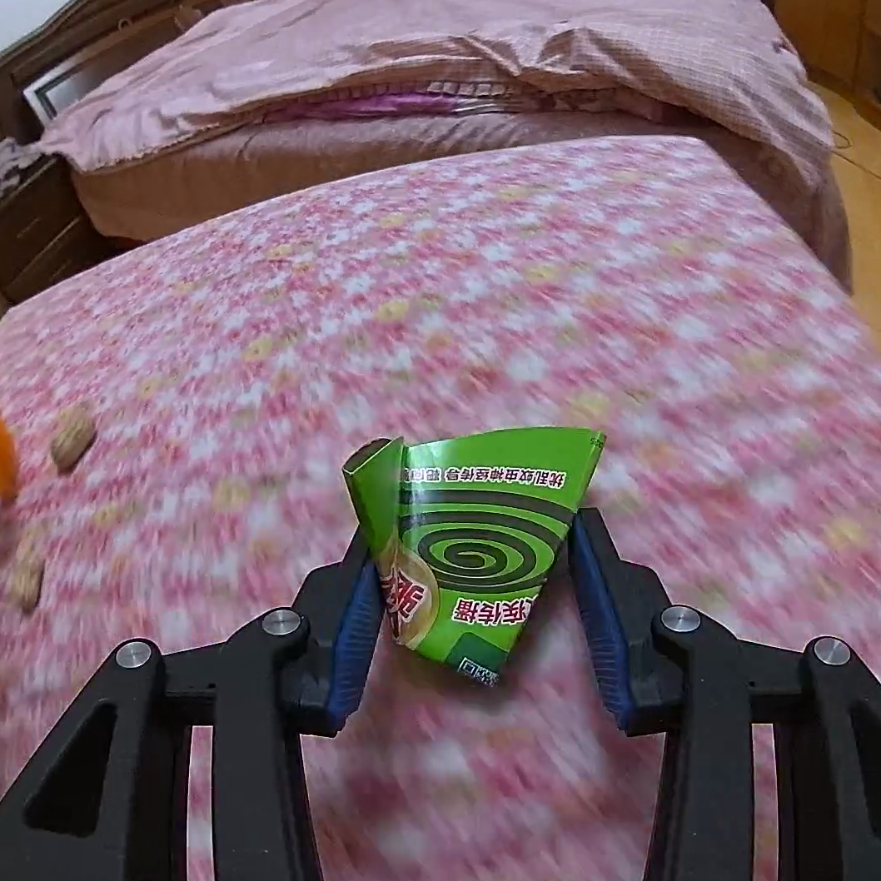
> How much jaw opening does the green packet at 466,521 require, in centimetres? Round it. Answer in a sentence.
From the image, the width of the green packet at 466,521 is estimated at 5 centimetres.
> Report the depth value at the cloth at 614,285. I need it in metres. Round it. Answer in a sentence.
The cloth at 614,285 lies at roughly 0.19 metres from the camera.
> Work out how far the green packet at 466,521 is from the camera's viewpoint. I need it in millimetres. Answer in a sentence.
The green packet at 466,521 has a depth from the camera of 112 millimetres.
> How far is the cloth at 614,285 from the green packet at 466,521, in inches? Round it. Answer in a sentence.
The actual distance between the cloth at 614,285 and the green packet at 466,521 is close to 5 inches.
